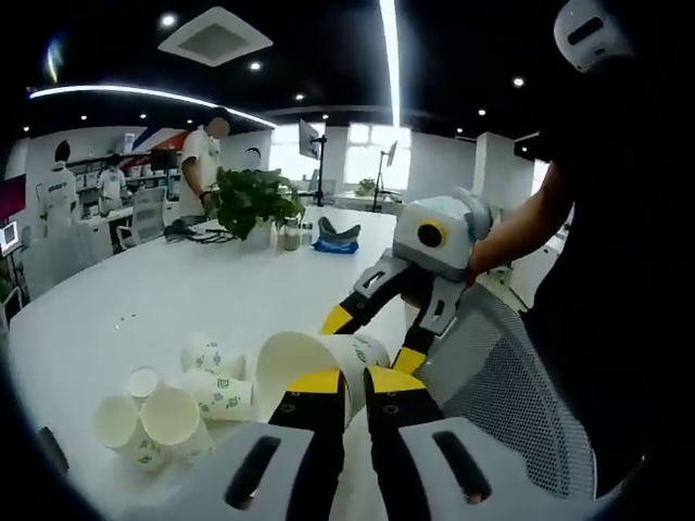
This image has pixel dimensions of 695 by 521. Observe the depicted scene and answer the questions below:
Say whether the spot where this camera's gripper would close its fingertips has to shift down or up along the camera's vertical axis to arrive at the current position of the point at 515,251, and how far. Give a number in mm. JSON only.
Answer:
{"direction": "up", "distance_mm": 63}

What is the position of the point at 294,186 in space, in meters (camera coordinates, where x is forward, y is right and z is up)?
(0.844, -0.224, 0.285)

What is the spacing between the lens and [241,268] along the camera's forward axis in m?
0.665

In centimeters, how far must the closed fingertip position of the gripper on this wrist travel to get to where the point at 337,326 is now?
6.6

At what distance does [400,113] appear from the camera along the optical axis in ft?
13.907

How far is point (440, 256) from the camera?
0.646 ft

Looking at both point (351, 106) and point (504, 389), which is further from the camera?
point (351, 106)

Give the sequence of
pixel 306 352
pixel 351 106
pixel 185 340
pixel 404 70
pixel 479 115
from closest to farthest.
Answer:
pixel 306 352 → pixel 185 340 → pixel 404 70 → pixel 479 115 → pixel 351 106

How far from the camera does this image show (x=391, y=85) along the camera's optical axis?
2.664 meters

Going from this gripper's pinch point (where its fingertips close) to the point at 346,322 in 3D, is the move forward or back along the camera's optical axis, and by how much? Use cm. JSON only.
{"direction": "forward", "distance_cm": 6.6}

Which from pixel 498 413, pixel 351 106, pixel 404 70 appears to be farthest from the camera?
pixel 351 106

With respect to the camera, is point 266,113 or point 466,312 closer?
point 466,312

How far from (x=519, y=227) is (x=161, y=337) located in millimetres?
659

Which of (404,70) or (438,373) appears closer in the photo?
(438,373)

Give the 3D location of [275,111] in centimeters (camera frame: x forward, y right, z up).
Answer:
(451.6, -187.1, 359.9)

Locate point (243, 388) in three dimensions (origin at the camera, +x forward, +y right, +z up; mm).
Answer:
(221, -129, -153)

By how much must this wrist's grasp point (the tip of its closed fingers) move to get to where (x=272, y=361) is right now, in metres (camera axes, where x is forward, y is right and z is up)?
(-0.003, -0.045, -0.010)

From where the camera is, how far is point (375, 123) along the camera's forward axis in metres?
5.024

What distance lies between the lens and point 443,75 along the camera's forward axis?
265.3cm

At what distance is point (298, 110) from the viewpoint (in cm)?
450.1

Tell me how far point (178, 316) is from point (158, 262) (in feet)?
1.382

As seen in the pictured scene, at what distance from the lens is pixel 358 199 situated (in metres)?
3.584

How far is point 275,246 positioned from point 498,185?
494.2cm

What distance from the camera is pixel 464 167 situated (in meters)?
4.800

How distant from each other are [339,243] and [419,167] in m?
4.911

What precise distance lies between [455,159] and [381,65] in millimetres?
2970

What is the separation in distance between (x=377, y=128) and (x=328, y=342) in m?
5.868
